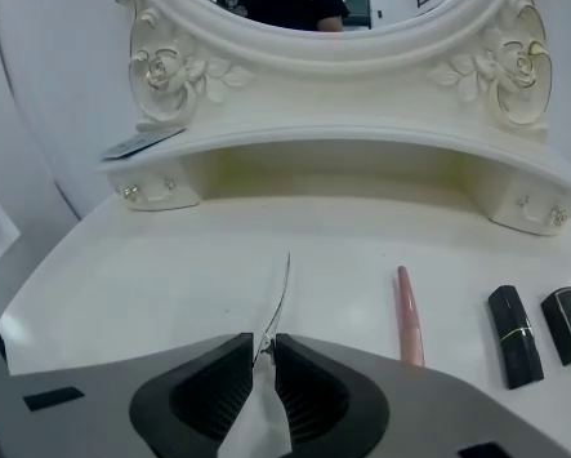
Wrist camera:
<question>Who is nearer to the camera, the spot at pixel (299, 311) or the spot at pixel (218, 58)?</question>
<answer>the spot at pixel (299, 311)</answer>
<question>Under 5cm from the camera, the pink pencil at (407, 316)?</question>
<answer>no</answer>
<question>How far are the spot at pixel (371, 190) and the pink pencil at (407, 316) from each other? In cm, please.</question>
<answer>17.1cm</answer>
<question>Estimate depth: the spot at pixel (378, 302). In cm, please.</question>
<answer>13.1cm</answer>
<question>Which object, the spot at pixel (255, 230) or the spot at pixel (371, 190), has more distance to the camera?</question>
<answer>the spot at pixel (371, 190)</answer>
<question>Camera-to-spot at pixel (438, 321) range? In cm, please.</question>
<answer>11.2cm</answer>
